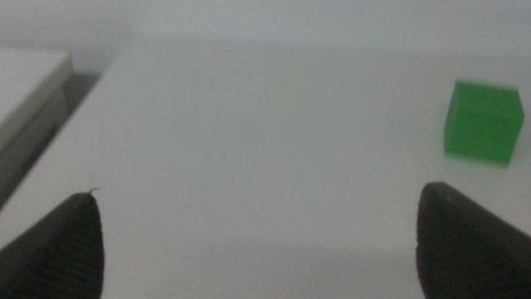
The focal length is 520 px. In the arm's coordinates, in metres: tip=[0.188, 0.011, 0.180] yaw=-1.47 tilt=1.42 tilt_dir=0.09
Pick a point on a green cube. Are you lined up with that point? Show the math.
Green cube: at (482, 120)
Spot straight below the gripper: below the picture
Error right in the picture ≈ 0.200 m
Error up in the picture ≈ 0.263 m
Picture right, in the arm's axes = (cos(yaw), sin(yaw)) = (cos(-1.47), sin(-1.47)) = (0.101, -0.995)
Picture up, in the arm's axes = (-sin(yaw), cos(yaw)) = (0.995, 0.101)
Move = error right · picture right + error up · picture up = 0.200 · (0.101, -0.995) + 0.263 · (0.995, 0.101) = (0.282, -0.172) m
New position = tip + move = (0.188, 0.011) + (0.282, -0.172) = (0.470, -0.161) m
Length of the move = √(0.282² + (-0.172)²) = 0.330 m
Lined up (within 0.02 m)? 0.330 ≥ 0.02, so no
